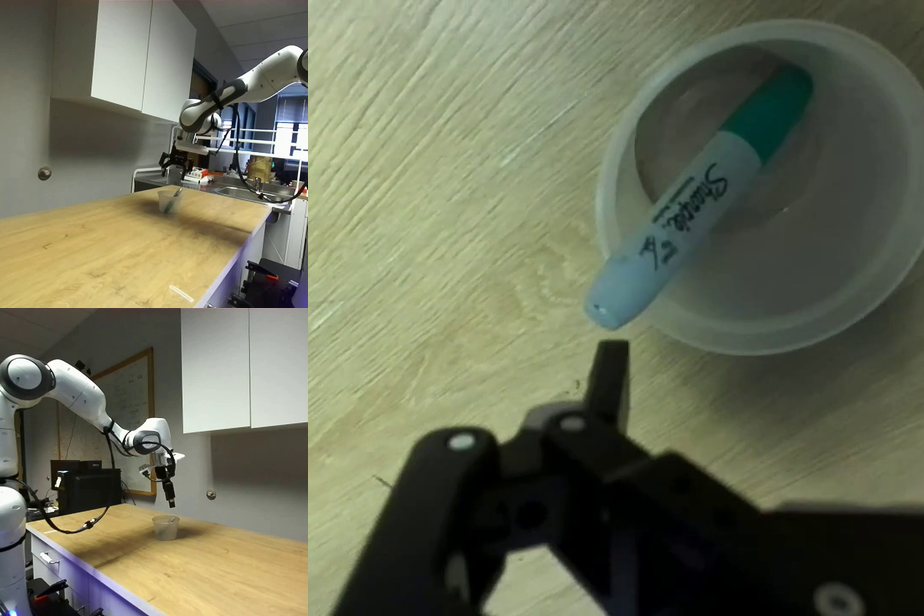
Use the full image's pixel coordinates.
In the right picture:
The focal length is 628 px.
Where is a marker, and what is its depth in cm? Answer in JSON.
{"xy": [697, 200], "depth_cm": 23.4}
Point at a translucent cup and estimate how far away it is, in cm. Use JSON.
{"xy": [841, 248], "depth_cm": 28.8}
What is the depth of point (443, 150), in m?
0.268
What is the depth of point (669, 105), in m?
0.268
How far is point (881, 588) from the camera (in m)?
0.079
